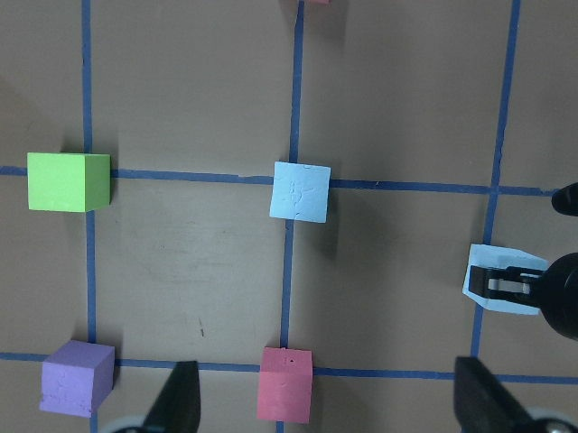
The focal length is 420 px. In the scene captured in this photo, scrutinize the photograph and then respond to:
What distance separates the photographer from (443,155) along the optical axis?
1.593 ft

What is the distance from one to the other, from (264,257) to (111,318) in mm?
204

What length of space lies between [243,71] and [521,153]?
335 millimetres

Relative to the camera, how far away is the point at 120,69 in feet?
1.545

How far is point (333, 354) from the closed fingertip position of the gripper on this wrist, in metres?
0.380

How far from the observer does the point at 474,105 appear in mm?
478

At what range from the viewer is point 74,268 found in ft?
1.655

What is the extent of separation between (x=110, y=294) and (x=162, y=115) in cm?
22.5

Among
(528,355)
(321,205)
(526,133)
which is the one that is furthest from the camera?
(528,355)

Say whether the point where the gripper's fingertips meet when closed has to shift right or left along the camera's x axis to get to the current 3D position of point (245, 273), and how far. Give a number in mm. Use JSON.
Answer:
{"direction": "left", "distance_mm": 70}

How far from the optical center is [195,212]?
495 mm

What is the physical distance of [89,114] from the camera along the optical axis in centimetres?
47.8

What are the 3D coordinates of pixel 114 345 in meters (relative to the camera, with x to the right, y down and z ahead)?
(-0.222, 0.161, 0.519)

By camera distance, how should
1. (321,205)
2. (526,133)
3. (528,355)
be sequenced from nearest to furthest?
(321,205)
(526,133)
(528,355)

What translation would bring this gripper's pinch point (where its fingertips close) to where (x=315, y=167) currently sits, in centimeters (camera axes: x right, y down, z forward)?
(1.2, -11.0, 28.0)

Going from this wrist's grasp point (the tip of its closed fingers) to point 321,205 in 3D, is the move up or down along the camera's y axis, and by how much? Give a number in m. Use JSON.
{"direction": "up", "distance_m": 0.070}

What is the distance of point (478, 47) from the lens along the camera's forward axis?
0.468m

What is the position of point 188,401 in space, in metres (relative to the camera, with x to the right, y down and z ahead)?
(-0.033, 0.059, 0.131)

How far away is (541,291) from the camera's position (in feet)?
1.149

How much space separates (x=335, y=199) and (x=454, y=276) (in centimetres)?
17.3

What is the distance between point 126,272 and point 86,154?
150mm

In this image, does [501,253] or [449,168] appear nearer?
[501,253]

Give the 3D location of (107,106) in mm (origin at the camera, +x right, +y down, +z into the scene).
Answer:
(-212, -125, 477)

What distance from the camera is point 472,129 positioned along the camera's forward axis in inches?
18.95

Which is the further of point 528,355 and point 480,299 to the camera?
point 528,355

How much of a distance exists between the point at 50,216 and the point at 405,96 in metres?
0.438

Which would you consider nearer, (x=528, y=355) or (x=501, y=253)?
(x=501, y=253)
